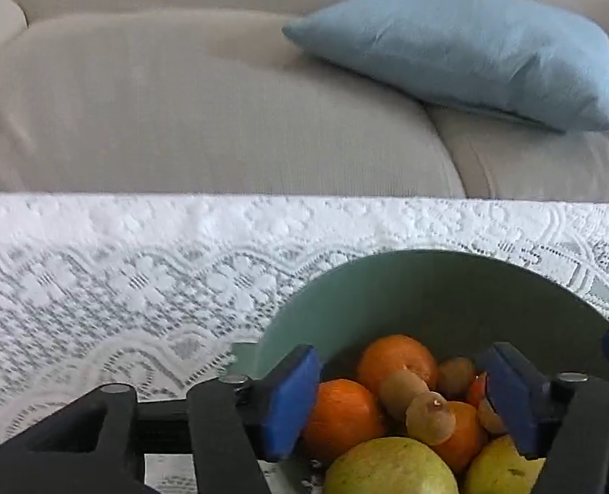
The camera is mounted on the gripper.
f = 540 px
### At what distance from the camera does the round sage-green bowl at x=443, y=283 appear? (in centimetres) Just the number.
30.7

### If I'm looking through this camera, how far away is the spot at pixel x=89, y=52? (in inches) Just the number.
28.7

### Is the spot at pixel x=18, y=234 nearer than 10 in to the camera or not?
nope

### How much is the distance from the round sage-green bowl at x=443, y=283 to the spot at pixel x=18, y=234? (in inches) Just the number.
13.6

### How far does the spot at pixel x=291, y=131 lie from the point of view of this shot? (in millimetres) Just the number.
583

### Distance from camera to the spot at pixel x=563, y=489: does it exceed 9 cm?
nope

